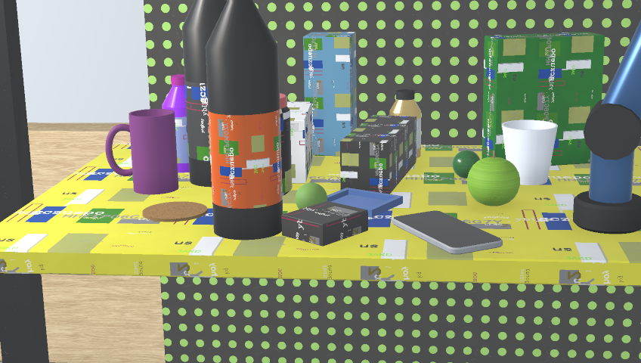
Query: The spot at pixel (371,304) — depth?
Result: About 6.9 feet.
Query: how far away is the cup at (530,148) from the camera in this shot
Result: About 4.7 feet.
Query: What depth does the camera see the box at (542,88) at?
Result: About 5.1 feet.
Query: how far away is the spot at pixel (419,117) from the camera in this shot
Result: About 5.4 feet.
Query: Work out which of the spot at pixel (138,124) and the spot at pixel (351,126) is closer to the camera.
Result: The spot at pixel (138,124).
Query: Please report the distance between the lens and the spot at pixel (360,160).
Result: About 4.7 feet.
